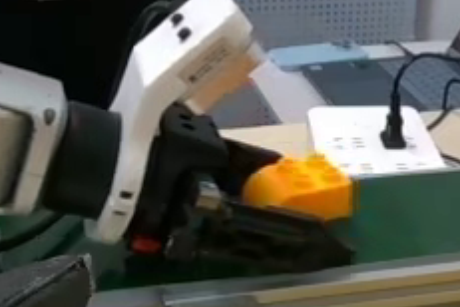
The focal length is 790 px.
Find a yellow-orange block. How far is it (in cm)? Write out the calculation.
Pixel: (307, 186)
Opposite edges: (255, 174), (352, 194)
Size in pixels = sqrt((352 - 255)^2 + (194 - 174)^2) = 99 px
Real size: about 4.7 cm
Distance = focal length * real size / size in pixels = 790 * 4.7 / 99 = 37.5 cm
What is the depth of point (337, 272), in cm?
35.7
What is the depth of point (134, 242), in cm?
34.4
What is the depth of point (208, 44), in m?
0.306
